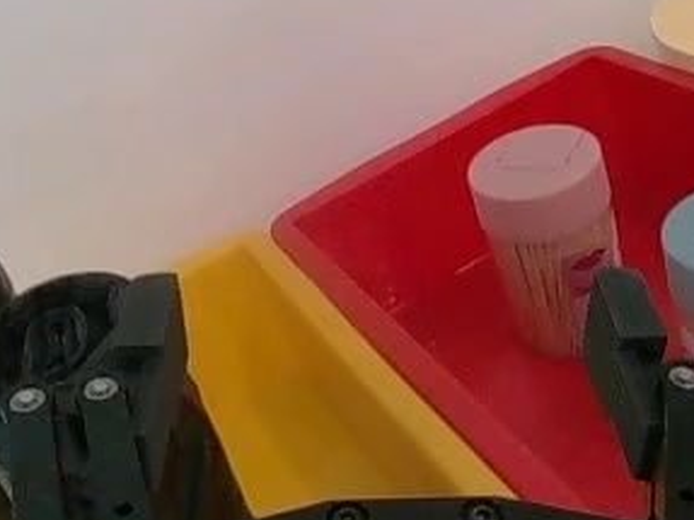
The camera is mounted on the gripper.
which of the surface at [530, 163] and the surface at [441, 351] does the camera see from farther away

The surface at [441, 351].

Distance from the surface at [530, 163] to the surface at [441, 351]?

4.0 inches.

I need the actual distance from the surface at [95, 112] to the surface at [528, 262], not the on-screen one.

7.9 inches.

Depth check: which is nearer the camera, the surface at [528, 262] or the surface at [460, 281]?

The surface at [528, 262].

